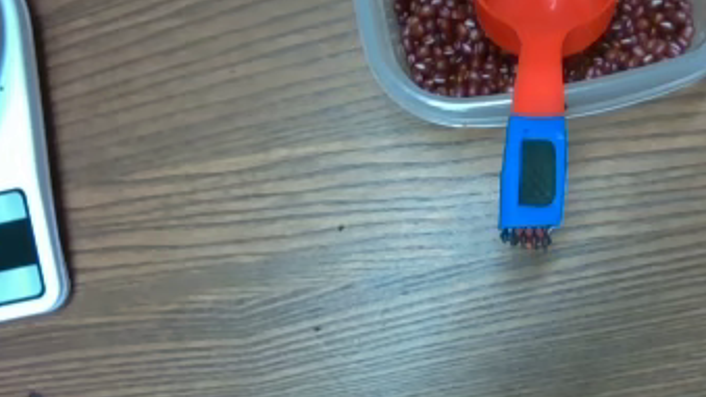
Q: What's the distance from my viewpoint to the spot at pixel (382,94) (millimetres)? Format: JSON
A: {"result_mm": 348}
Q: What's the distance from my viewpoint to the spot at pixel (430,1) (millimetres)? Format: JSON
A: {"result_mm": 307}
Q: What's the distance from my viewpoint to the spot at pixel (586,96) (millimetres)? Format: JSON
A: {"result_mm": 255}
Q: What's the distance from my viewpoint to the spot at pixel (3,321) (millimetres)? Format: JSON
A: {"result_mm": 374}
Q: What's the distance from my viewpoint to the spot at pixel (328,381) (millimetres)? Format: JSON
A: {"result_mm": 336}
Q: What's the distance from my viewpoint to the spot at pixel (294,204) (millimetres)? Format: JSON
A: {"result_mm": 350}
